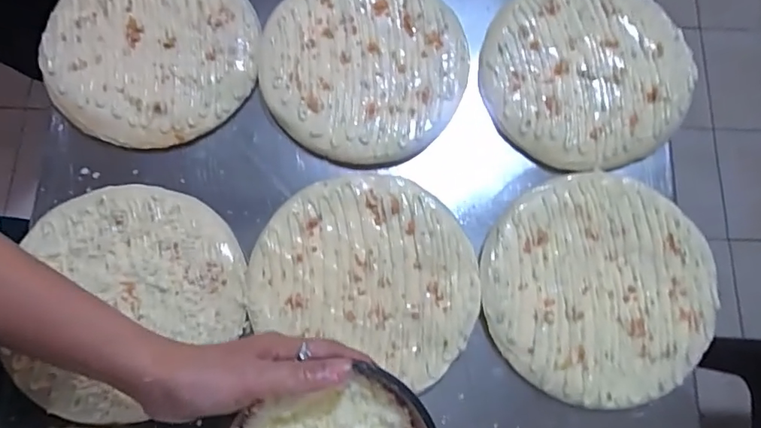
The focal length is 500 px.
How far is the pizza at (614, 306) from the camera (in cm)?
44.7
